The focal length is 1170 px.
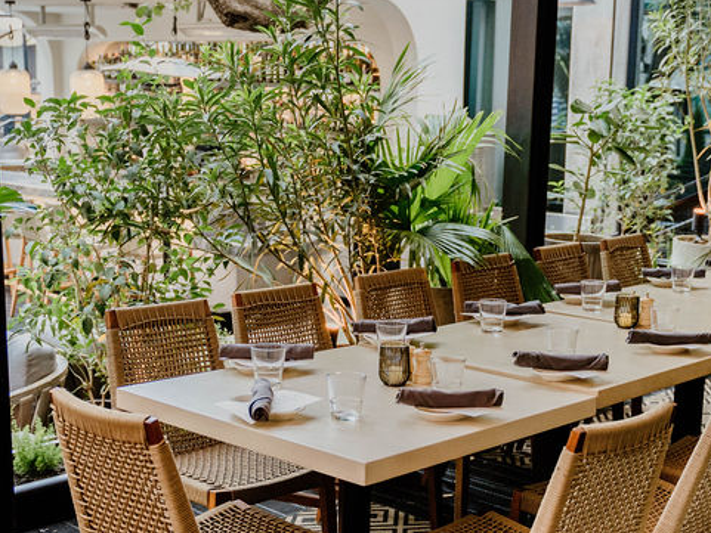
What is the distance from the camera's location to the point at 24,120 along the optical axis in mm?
4873

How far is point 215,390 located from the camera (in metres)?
3.12

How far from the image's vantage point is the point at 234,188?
190 inches

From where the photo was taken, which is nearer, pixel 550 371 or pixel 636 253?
pixel 550 371

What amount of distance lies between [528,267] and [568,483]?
114 inches

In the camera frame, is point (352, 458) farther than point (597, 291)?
No

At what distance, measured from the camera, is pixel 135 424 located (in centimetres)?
235

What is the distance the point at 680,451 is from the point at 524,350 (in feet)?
2.02

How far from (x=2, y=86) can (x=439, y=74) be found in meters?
4.90

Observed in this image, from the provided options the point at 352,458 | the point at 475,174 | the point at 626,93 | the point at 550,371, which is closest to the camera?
the point at 352,458

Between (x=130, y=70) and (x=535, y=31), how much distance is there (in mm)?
1838

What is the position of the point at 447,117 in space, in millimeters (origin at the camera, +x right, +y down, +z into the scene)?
(408, -658, 5199)

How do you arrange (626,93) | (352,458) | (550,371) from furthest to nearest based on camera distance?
1. (626,93)
2. (550,371)
3. (352,458)

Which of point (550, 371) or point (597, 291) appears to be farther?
point (597, 291)

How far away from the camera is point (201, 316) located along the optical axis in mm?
3676

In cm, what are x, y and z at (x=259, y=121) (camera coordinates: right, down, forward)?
(-38, -58, 477)

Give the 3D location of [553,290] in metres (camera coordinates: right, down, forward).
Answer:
(0.87, 0.10, 5.10)

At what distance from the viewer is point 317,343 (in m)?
4.01

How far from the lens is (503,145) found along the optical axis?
5.48 meters

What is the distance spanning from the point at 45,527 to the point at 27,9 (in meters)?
9.29

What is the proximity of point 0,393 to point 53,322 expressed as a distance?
4.56 feet

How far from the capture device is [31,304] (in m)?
5.04

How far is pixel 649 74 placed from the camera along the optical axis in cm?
1106
